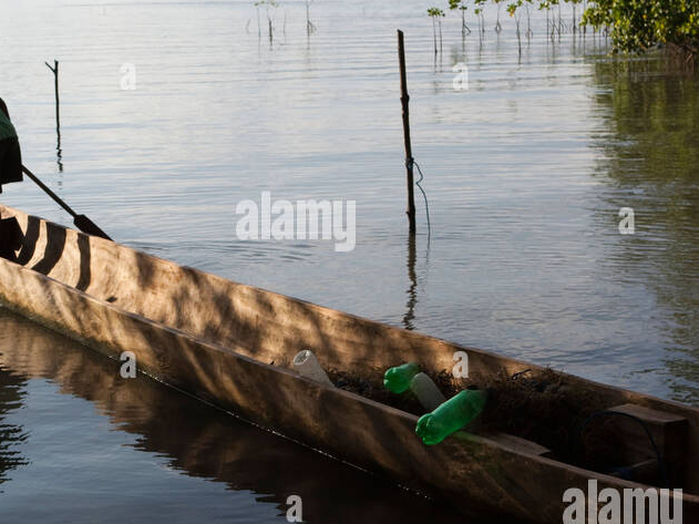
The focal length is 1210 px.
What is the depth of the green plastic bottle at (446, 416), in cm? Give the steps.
Opposite edges: (418, 436), (485, 394)
True span ≈ 41.2 cm
Apparent span = √((485 - 418)² + (436 - 394)²) = 79 px
Depth = focal length · true span / apparent span = 1210 · 41.2 / 79 = 631.0 cm
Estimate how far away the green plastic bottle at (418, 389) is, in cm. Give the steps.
Opposite edges: (386, 370), (445, 399)
True span ≈ 37.6 cm
Apparent span = √((445 - 386)² + (399 - 370)²) = 66 px
Depth = focal length · true span / apparent span = 1210 · 37.6 / 66 = 689.3 cm
